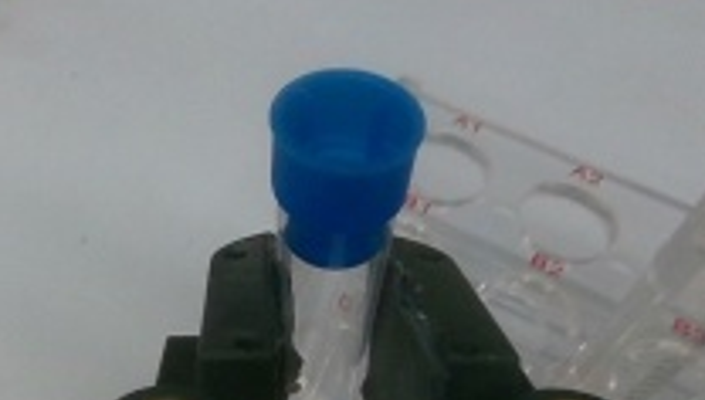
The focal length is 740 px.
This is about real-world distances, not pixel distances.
Q: I want to know how far point column 455, row 83 is from point column 103, row 232.
A: Straight-line distance, point column 455, row 83 to point column 103, row 232: 13.1 cm.
Q: Which one is less deep in the scene, point column 103, row 232 or point column 140, row 96?
A: Looking at point column 103, row 232 and point column 140, row 96, what sits nearer the lens is point column 103, row 232.
Q: I wonder if point column 455, row 83 is further away from the camera than point column 72, row 164. (Y/N)
A: Y
Q: what is distance of point column 28, row 266 to the camera
A: The distance between the camera and point column 28, row 266 comes out to 19.5 cm.
Q: What's the z-distance of point column 296, row 150 from the camera?
A: Measured from the camera, point column 296, row 150 is 6.3 cm away.
Q: Let me know the depth of point column 313, row 120.
A: Point column 313, row 120 lies at roughly 6.6 cm from the camera.
